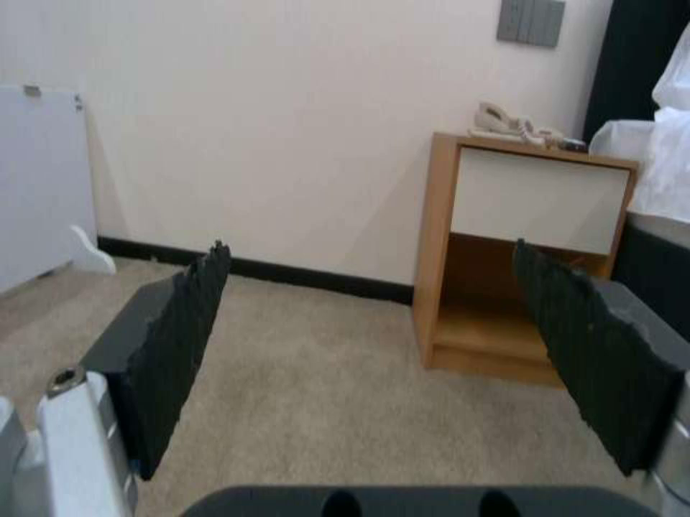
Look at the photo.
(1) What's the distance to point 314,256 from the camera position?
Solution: 46.8 in
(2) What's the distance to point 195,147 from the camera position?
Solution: 44.7 in
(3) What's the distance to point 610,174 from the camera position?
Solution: 29.6 in
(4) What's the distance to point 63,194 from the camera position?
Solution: 42.1 in
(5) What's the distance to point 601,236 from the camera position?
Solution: 30.9 in
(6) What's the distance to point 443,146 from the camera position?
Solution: 35.4 in
